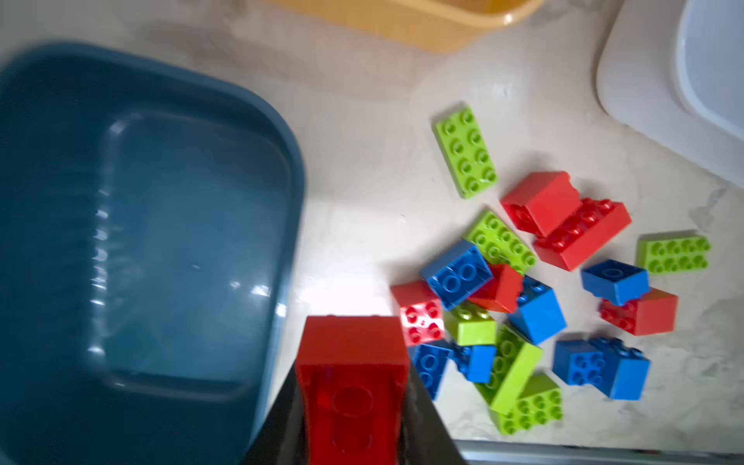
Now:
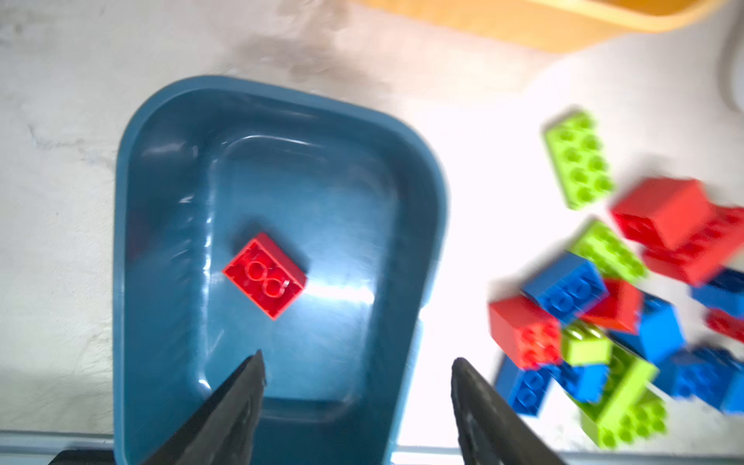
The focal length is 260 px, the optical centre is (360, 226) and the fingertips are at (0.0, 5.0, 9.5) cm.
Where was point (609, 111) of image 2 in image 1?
[493, 110]
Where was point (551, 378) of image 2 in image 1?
[448, 360]
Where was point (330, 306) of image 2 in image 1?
[232, 288]
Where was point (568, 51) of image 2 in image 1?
[447, 52]
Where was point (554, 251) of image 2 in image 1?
[452, 238]
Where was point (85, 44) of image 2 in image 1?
out of view
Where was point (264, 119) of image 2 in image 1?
[157, 97]
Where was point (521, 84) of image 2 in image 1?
[411, 81]
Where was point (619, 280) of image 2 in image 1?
[503, 265]
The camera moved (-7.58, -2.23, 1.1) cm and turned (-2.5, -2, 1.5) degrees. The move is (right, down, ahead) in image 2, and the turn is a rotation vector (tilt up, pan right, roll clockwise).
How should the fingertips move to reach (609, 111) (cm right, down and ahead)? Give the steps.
In image 1: (493, 110)
Lens distortion: small
Corrected for the turn = (493, 110) rotated by (2.5, 2, -1.5) degrees = (504, 90)
Shift in x = 504 - 609 = -105 px
Pixels from centre = 504 - 360 = 144 px
Depth = (focal length · move right - pixels from centre · move ahead) / shift = (260 · (-7.58) - 144 · 1.1) / (-105) = (-1970.8 - 158.4) / (-105) = -2129.2 / (-105) = 20.3 cm
Right of the camera ≈ 19.5 cm
Down from the camera ≈ -8.4 cm
From the fingertips = (right, down, depth) - fingertips = (19.5, -8.4, 20.3) - (0.0, 5.0, 9.5) = (19.5, -13.4, 10.8) cm
Would the fingertips close on that exact spot? no
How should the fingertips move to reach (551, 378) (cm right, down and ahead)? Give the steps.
In image 1: (448, 360)
Lens distortion: small
Corrected for the turn = (448, 360) rotated by (2.5, 2, -1.5) degrees = (460, 345)
Shift in x = 460 - 551 = -91 px
Pixels from centre = 460 - 360 = 100 px
Depth = (focal length · move right - pixels from centre · move ahead) / shift = (260 · (-7.58) - 100 · 1.1) / (-91) = (-1970.8 - 110) / (-91) = -2080.8 / (-91) = 22.9 cm
Right of the camera ≈ 16.9 cm
Down from the camera ≈ 12.6 cm
From the fingertips = (right, down, depth) - fingertips = (16.9, 12.6, 22.9) - (0.0, 5.0, 9.5) = (16.9, 7.6, 13.4) cm
Would the fingertips close on that exact spot? no
